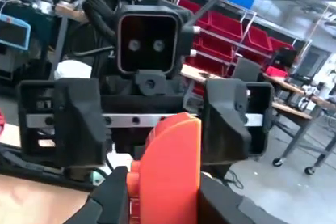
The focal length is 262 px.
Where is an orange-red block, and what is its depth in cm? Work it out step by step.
Pixel: (169, 180)
Edges: (127, 185), (198, 188)
Span in pixels = √((198 − 127)² + (188 − 185)²) = 71 px
True span ≈ 2.3 cm
Depth = focal length × true span ÷ span in pixels = 262 × 2.3 ÷ 71 = 8.5 cm
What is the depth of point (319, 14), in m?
4.29
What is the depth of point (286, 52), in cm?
382.8
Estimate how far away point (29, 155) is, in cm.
19.2
